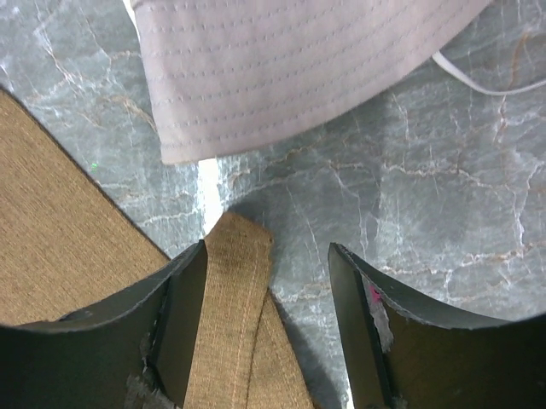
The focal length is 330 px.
what is distance of point (204, 300) to the camera
I need it in cm.

17.7 centimetres

What is the Euclidean distance between point (302, 342) and point (311, 255)? I need it in cm.

5.3 centimetres

Distance between point (204, 300) and point (213, 249) please
I need it in cm.

3.0 centimetres

What's the distance from my viewpoint to point (369, 342)? I need it in cm.

9.0 centimetres

